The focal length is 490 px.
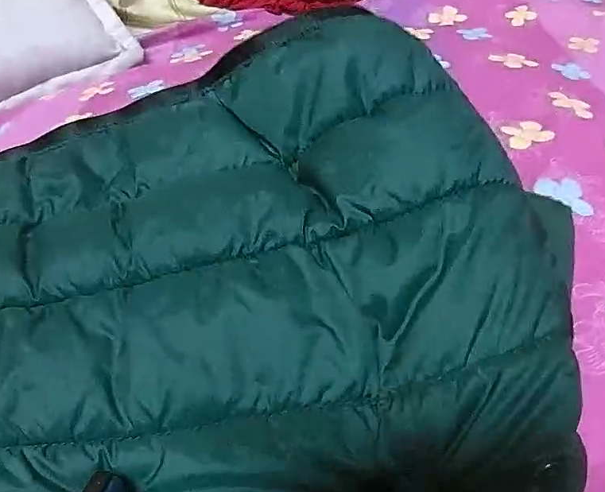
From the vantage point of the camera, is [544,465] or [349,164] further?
[349,164]

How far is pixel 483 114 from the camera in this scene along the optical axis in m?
0.333

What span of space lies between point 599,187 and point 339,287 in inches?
8.96

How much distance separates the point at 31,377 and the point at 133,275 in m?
0.040

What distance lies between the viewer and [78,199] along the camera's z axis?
0.155 meters

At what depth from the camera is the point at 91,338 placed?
11.7 centimetres

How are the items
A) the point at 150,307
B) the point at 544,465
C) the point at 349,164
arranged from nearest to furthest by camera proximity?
the point at 544,465 → the point at 150,307 → the point at 349,164

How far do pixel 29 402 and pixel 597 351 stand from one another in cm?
21.1

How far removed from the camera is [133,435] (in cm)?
10.7

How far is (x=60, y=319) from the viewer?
0.398 feet

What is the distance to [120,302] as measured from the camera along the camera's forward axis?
0.410ft

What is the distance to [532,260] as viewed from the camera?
12.4cm

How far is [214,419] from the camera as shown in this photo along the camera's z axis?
110 mm

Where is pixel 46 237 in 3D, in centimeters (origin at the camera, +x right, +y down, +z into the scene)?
(-8.1, -0.6, 14.2)

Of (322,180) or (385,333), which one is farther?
(322,180)

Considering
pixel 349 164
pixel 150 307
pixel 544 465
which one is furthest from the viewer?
pixel 349 164

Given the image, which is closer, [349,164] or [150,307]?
[150,307]

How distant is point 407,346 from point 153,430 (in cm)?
6.5

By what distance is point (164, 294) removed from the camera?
12.5 cm

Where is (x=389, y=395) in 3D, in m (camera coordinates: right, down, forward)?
(0.021, 0.034, 0.110)

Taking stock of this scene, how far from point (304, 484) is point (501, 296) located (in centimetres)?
6.8

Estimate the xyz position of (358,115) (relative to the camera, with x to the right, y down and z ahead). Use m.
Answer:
(0.019, -0.043, 0.158)

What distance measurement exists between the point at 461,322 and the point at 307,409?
4.4 centimetres
